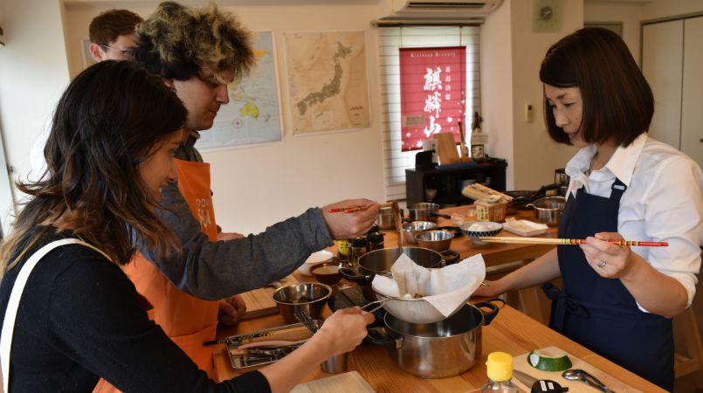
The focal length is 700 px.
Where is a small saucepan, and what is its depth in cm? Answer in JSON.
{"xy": [436, 342], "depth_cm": 138.6}
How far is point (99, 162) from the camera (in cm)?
114.1
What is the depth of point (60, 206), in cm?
115.1
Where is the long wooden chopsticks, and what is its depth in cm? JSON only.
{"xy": [566, 241], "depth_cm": 140.7}
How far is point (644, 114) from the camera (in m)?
1.549
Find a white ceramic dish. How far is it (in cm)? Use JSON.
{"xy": [479, 233], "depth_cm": 228.4}
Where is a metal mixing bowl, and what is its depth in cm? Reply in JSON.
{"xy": [301, 299], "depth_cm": 172.2}
